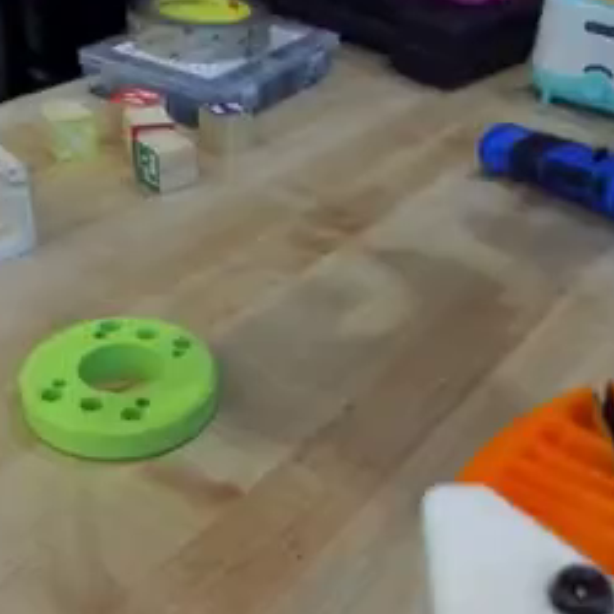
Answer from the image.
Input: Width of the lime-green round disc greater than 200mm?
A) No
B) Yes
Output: A
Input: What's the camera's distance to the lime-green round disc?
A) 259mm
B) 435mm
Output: B
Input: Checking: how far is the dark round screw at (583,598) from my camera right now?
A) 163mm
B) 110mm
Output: B
